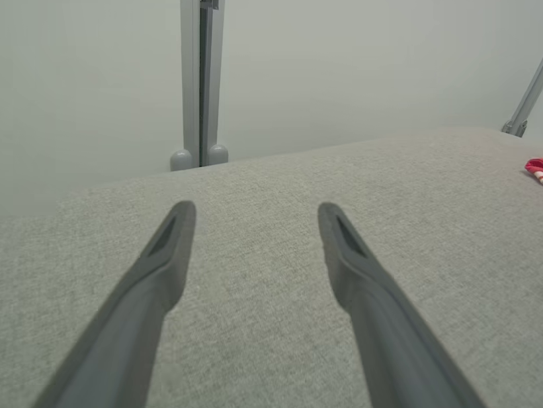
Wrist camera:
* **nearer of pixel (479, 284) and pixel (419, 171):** pixel (479, 284)
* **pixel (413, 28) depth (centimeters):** 66.0
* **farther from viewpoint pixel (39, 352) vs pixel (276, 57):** pixel (276, 57)
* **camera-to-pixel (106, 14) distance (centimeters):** 40.8
